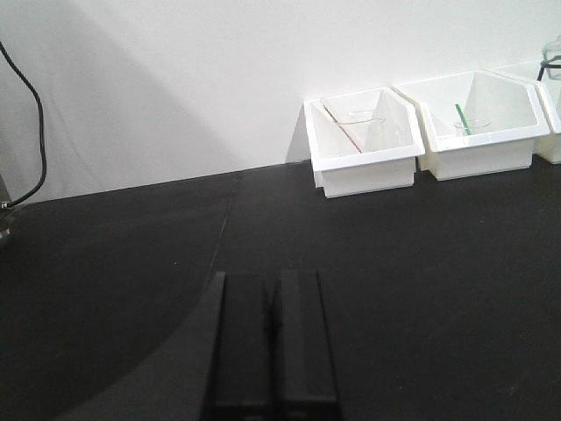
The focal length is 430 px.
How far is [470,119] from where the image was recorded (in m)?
0.775

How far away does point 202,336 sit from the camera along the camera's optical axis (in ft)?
0.283

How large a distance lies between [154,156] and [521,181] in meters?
0.626

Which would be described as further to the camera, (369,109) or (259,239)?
(369,109)

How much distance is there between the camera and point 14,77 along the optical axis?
2.632ft

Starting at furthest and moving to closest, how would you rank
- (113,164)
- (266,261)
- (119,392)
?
(113,164) → (266,261) → (119,392)

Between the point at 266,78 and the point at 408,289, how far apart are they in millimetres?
499

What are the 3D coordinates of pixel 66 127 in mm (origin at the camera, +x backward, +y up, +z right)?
(-837, 123, -391)

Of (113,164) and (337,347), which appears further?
(113,164)

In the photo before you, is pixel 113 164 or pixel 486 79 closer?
pixel 486 79

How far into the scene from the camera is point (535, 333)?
1.096ft

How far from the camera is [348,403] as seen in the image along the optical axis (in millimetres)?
70

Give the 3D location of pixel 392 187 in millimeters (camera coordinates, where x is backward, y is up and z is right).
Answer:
(-632, 6, 178)

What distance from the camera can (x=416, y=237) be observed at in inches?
19.61

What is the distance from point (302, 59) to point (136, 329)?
1.767 feet

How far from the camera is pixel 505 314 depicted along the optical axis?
1.178 feet

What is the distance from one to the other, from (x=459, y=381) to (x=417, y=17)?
0.619 meters

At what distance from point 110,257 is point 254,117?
368 mm

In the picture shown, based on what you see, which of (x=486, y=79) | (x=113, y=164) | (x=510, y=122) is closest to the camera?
(x=510, y=122)

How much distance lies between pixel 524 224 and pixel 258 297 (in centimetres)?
47.2

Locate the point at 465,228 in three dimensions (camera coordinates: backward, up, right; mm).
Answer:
(-497, -42, 223)

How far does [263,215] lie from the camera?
635 millimetres

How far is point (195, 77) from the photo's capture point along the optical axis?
2.603 feet
